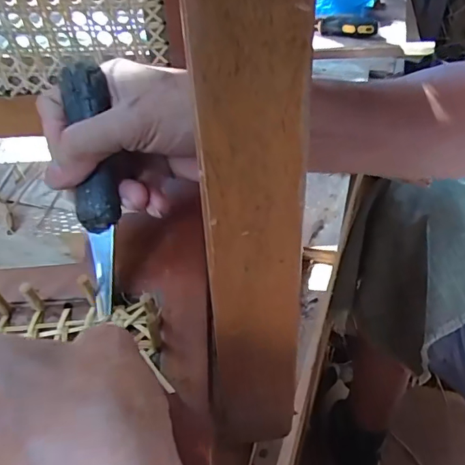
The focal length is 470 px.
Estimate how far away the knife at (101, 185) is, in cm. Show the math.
Edge pixels: (78, 60), (111, 314)
Real size across the line of sight: about 14.2 cm
Apparent size = sqrt((111 - 78)^2 + (314 - 60)^2) = 256 px
Depth = focal length * real size / apparent size = 470 * 14.2 / 256 = 26.1 cm
